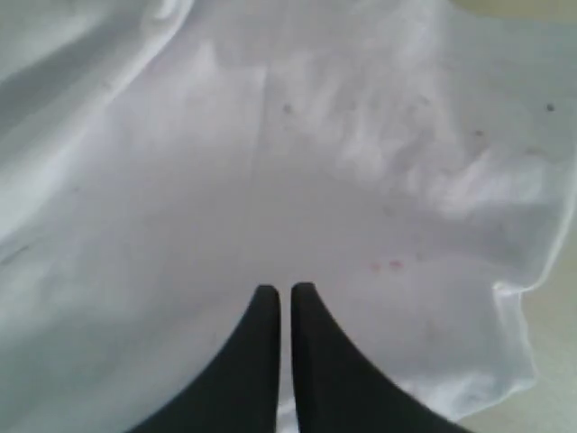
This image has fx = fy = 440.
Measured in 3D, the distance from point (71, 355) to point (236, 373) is 6 in.
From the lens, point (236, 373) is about 3 in away.
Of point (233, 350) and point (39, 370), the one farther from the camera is point (39, 370).
